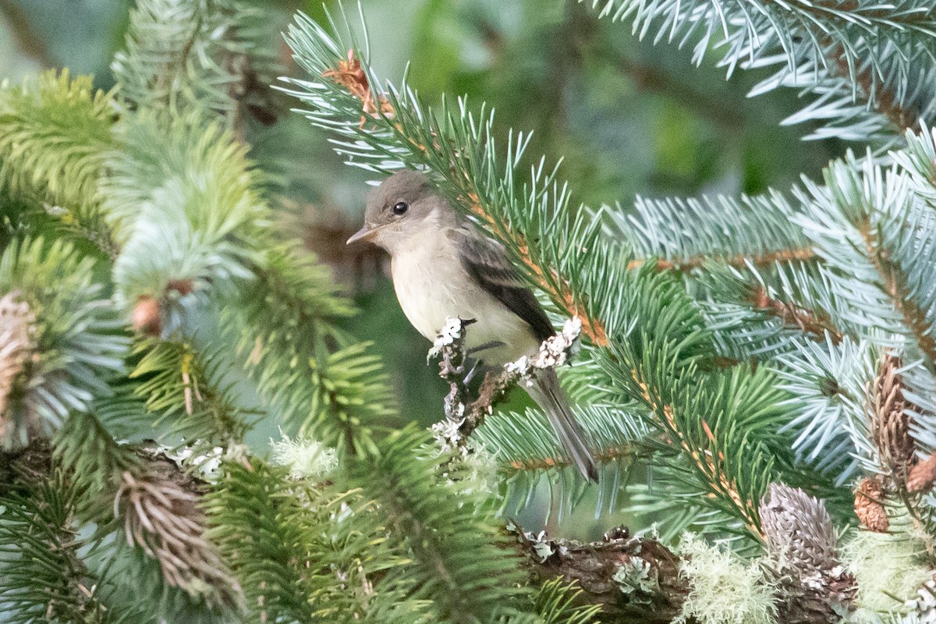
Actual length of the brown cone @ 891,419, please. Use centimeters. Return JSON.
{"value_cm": 5.3}

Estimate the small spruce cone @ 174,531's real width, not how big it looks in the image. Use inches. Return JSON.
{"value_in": 1.0}

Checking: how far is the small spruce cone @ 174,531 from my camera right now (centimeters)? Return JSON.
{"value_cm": 49.9}

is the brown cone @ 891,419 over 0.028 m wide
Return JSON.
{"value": false}

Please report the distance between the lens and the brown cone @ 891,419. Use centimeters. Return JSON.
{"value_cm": 55.7}

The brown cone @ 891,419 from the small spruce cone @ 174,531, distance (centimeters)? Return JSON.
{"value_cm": 28.9}

